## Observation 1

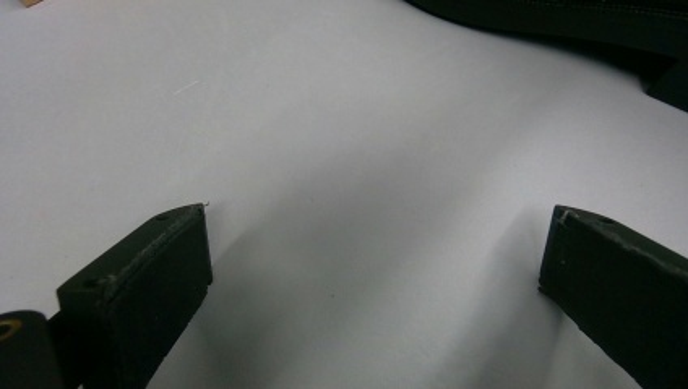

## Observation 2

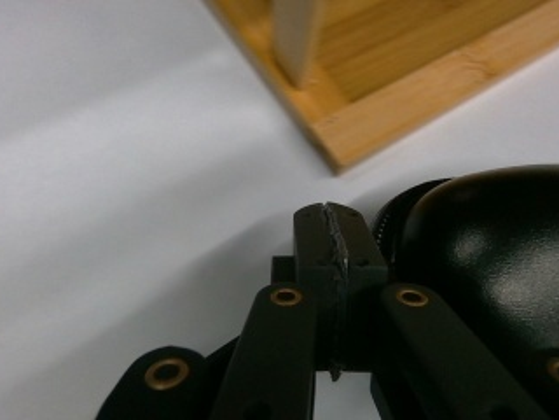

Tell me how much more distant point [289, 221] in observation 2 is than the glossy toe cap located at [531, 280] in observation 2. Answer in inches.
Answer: 2.4 inches
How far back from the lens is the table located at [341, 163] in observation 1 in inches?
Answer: 4.8 inches
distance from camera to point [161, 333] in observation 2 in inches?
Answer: 5.0 inches
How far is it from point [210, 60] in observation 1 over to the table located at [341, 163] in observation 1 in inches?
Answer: 2.8 inches
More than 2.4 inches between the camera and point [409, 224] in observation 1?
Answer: Yes
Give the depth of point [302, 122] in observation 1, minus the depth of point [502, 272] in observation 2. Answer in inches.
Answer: 1.9 inches
